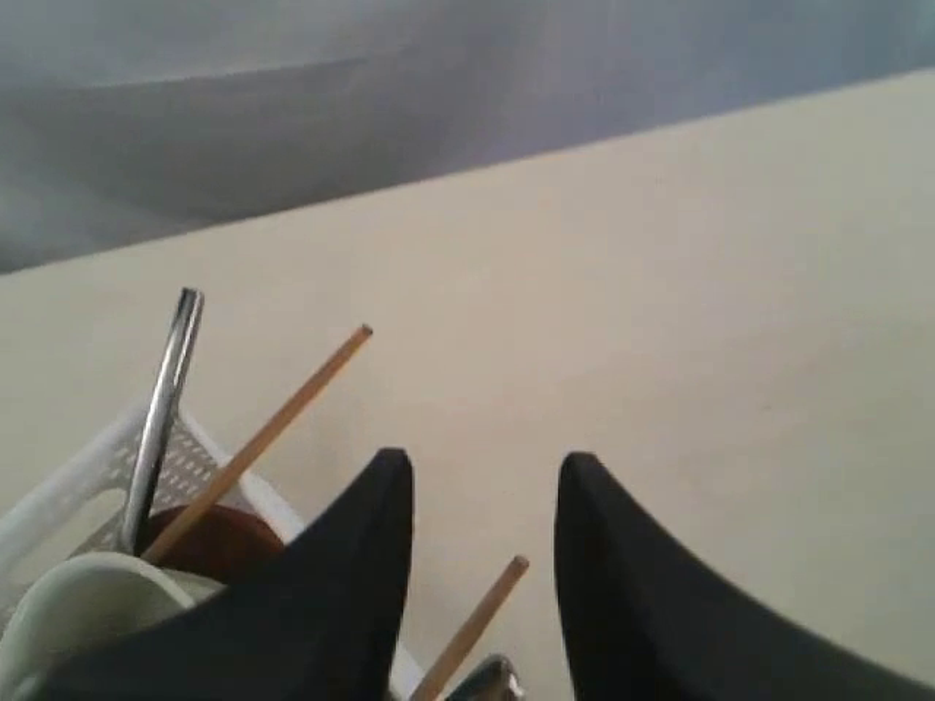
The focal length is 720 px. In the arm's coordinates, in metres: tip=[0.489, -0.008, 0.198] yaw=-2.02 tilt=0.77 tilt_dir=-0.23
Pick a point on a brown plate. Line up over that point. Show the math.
Brown plate: pixel (221, 533)
Spot straight below the gripper: (560, 581)
Error right in the picture: about -0.127 m
Error up in the picture: about 0.014 m
Picture right, in the arm's axes = (cos(yaw), sin(yaw)) = (cos(-2.02), sin(-2.02)) = (-0.434, -0.901)
Picture up, in the arm's axes = (-sin(yaw), cos(yaw)) = (0.901, -0.434)
Move = error right * picture right + error up * picture up = -0.127 * (-0.434, -0.901) + 0.014 * (0.901, -0.434) = (0.068, 0.108) m
Target = tip + move = (0.489, -0.008) + (0.068, 0.108) = (0.557, 0.100) m
Distance to move = sqrt(0.068^2 + 0.108^2) = 0.128 m
Lined up before moving (within 0.02 m)? 0.128 >= 0.02, so no
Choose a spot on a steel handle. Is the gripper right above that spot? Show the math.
Steel handle: pixel (162, 402)
Spot straight below the gripper: (560, 581)
Error right in the picture: about -0.148 m
Error up in the picture: about 0.062 m
Picture right, in the arm's axes = (cos(yaw), sin(yaw)) = (cos(-2.02), sin(-2.02)) = (-0.434, -0.901)
Picture up, in the arm's axes = (-sin(yaw), cos(yaw)) = (0.901, -0.434)
Move = error right * picture right + error up * picture up = -0.148 * (-0.434, -0.901) + 0.062 * (0.901, -0.434) = (0.120, 0.106) m
Target = tip + move = (0.489, -0.008) + (0.120, 0.106) = (0.609, 0.098) m
Distance to move = sqrt(0.120^2 + 0.106^2) = 0.160 m
Lined up (within 0.02 m)? 0.160 >= 0.02, so no
